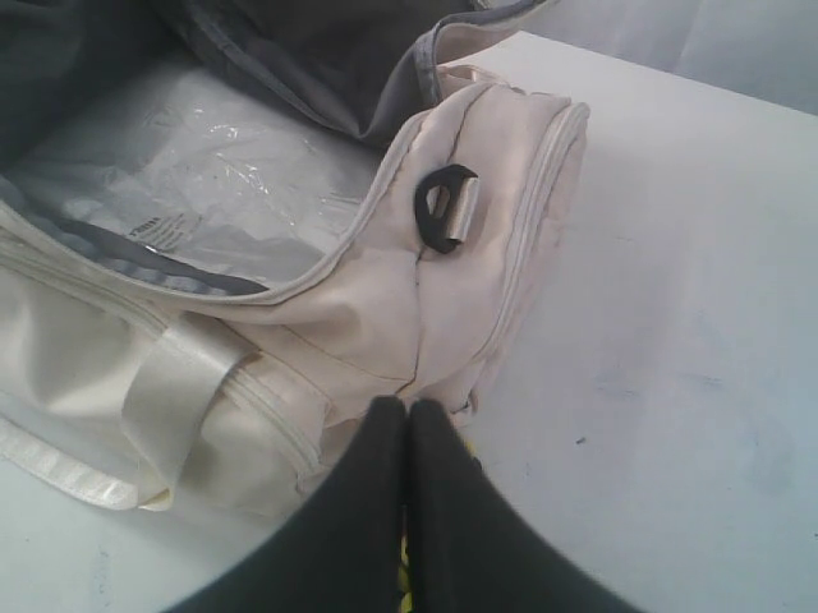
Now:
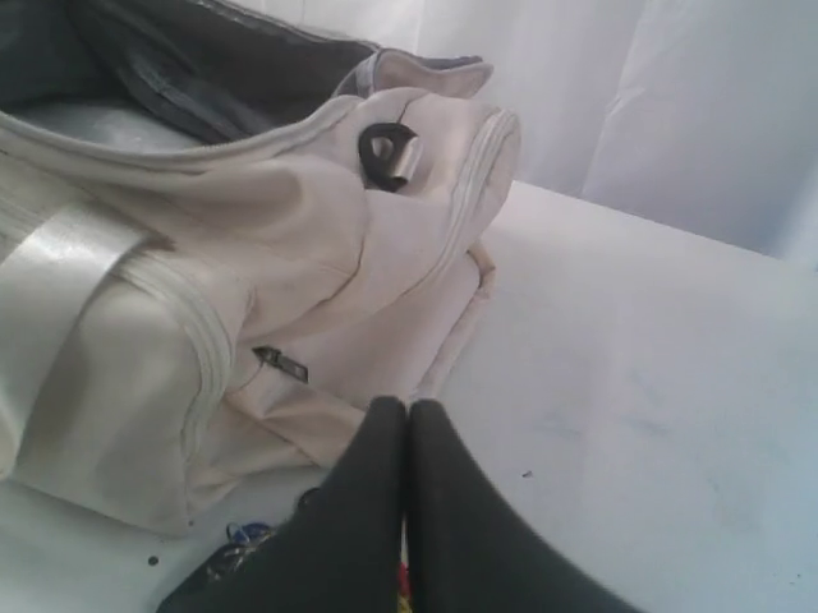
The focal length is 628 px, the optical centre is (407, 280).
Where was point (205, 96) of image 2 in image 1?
[266, 59]
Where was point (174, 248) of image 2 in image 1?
[262, 356]
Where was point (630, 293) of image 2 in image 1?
[714, 210]
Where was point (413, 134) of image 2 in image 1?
[469, 174]
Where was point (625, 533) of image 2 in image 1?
[664, 496]
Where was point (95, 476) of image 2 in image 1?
[230, 503]
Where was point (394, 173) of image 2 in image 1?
[449, 233]
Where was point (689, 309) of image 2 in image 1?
[776, 226]
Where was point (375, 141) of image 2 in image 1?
[430, 193]
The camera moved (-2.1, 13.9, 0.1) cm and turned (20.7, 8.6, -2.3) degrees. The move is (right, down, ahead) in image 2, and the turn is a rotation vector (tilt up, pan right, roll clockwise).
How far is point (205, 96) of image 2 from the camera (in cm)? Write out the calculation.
Match in image 1: (266, 59)
Lens distortion: small
Without the rotation = (266, 59) rotated by (-20.7, -8.6, 2.3) degrees = (178, 283)
Parallax in y = 283 − 96 = 187 px
Pixels from centre = 283 − 280 = 3 px
Depth = (focal length × move down − pixels from centre × move ahead) / parallax = (628 × 13.9 − 3 × 0.1) / 187 = (8729.2 − 0.3) / 187 = 8728.9 / 187 = 46.7 cm
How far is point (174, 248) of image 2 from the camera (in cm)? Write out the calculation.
Match in image 1: (262, 356)
Lens distortion: small
Without the rotation = (262, 356) rotated by (-20.7, -8.6, 2.3) degrees = (124, 610)
Parallax in y = 610 − 248 = 362 px
Pixels from centre = 610 − 280 = 330 px
Depth = (focal length × move down − pixels from centre × move ahead) / parallax = (628 × 13.9 − 330 × 0.1) / 362 = (8729.2 − 33) / 362 = 8696.2 / 362 = 24.0 cm
